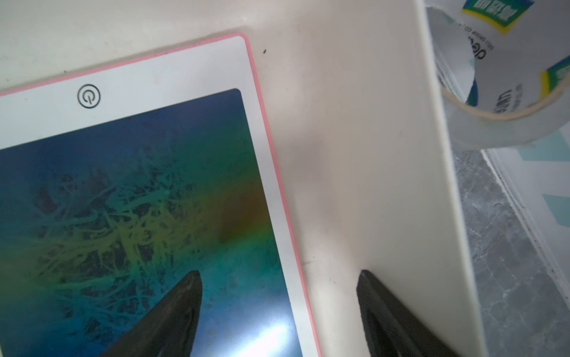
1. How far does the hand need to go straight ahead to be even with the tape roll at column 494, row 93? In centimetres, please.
approximately 6 centimetres
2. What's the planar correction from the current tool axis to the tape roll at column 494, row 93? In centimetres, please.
right 12 centimetres, up 7 centimetres
